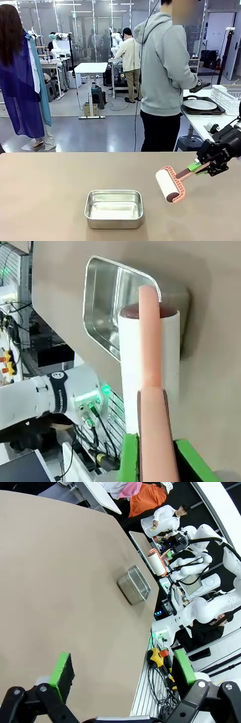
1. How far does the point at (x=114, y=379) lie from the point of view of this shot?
The scene depth at the point at (x=114, y=379) is 55.0 centimeters.
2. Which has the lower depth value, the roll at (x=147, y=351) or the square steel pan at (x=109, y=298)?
From the camera's viewpoint, the closer of the roll at (x=147, y=351) and the square steel pan at (x=109, y=298) is the roll.
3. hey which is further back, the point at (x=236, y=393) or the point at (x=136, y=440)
When the point at (x=236, y=393) and the point at (x=136, y=440) are compared by camera distance, the farther is the point at (x=236, y=393).
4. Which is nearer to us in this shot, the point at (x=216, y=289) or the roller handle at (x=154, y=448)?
Weighing the point at (x=216, y=289) against the roller handle at (x=154, y=448) for camera distance, the nearer is the roller handle at (x=154, y=448).
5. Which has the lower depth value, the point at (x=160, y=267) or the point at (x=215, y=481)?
Of the two, the point at (x=160, y=267) and the point at (x=215, y=481), the one nearest the camera is the point at (x=215, y=481).
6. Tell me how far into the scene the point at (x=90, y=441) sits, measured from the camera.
Looking through the camera, the point at (x=90, y=441) is about 105.7 centimeters away.
